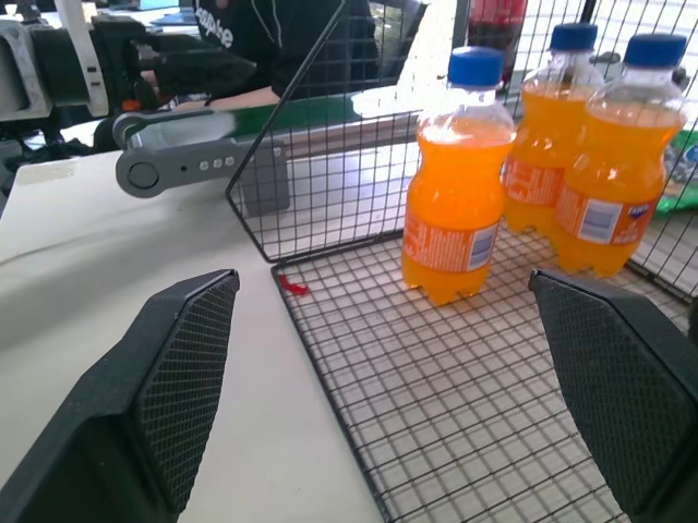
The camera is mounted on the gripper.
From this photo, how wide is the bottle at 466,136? Around 50 mm
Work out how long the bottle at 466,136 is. Around 163 mm
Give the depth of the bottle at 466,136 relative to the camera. Around 242 mm
